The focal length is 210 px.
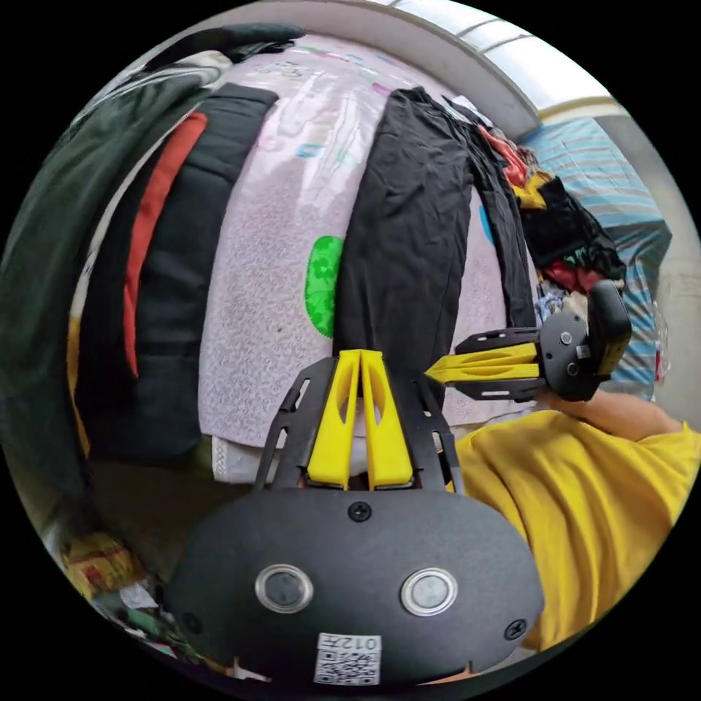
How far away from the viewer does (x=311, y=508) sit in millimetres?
47

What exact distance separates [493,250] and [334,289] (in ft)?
1.644

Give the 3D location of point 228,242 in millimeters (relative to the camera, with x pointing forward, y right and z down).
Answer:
(189, -140, -132)

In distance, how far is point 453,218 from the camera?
332 millimetres

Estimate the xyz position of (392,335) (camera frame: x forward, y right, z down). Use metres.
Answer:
(0.263, 0.052, -0.030)

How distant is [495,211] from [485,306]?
0.376m

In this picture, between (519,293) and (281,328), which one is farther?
(519,293)

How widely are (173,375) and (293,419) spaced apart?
0.158 meters

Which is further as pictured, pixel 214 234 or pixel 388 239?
pixel 388 239

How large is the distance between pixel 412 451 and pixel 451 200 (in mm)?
497

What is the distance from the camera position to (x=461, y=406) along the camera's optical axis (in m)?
0.339

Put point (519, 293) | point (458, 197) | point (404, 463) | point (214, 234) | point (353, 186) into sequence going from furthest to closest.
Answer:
1. point (519, 293)
2. point (458, 197)
3. point (353, 186)
4. point (214, 234)
5. point (404, 463)

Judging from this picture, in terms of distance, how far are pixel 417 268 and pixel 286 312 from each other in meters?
0.206

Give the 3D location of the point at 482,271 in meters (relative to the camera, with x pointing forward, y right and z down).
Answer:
(0.401, 0.303, -0.204)

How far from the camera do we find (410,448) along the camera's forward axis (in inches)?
2.77

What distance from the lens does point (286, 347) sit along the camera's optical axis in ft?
0.660

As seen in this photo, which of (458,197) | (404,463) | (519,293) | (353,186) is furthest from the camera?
(519,293)

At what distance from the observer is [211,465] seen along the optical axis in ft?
0.584

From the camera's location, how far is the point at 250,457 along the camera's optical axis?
0.189m

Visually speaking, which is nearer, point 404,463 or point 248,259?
point 404,463

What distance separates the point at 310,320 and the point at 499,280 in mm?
515

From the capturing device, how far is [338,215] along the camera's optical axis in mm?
231

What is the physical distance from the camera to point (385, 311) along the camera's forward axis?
0.260 m
